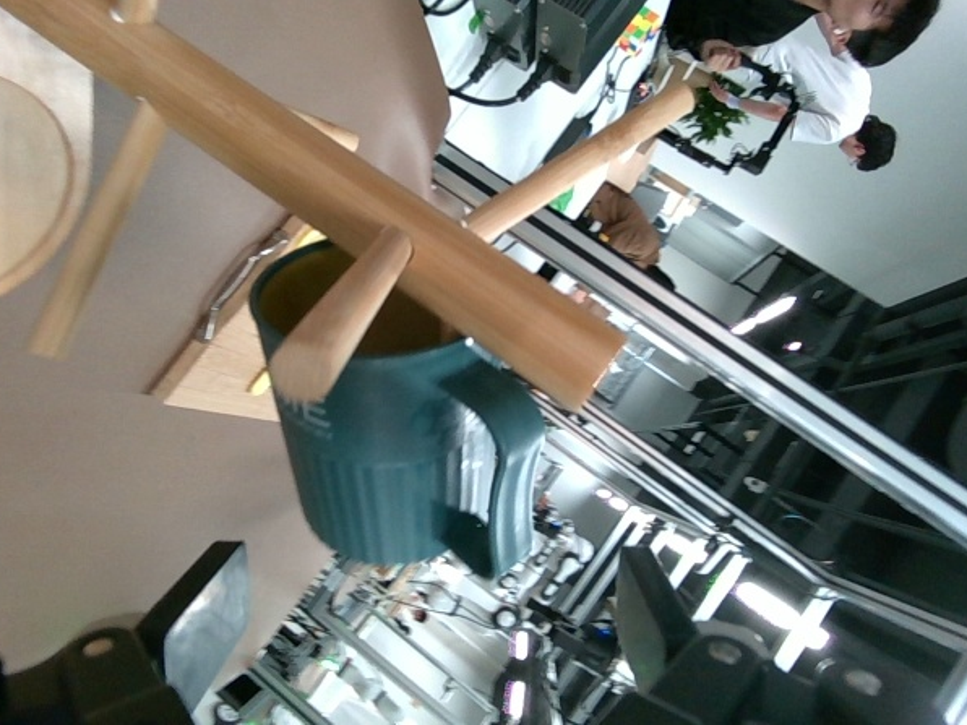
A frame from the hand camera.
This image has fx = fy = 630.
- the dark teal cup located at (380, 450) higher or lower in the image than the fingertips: higher
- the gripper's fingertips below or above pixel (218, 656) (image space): above
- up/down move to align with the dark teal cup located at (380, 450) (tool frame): up: 30 mm
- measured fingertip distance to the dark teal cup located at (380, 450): 39 mm
